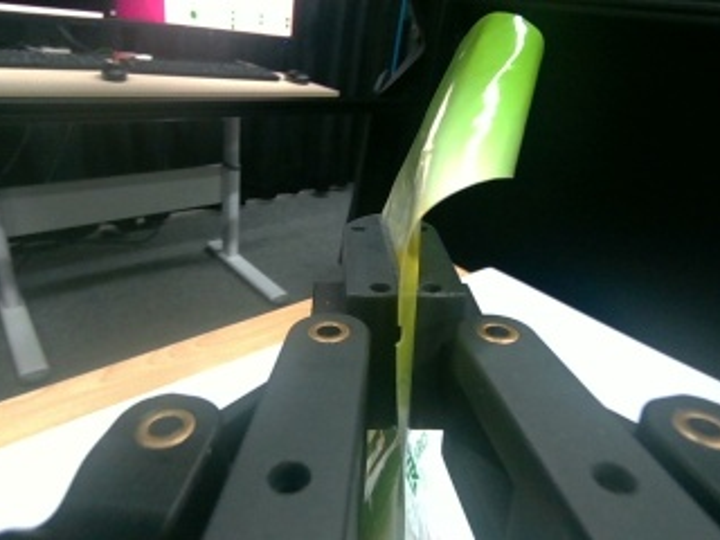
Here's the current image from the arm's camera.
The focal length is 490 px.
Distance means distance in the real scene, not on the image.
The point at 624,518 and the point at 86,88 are 1.19 meters apart.
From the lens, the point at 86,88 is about 1.00 meters away.
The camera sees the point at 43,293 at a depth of 1.59 meters.
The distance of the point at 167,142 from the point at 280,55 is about 0.63 meters.
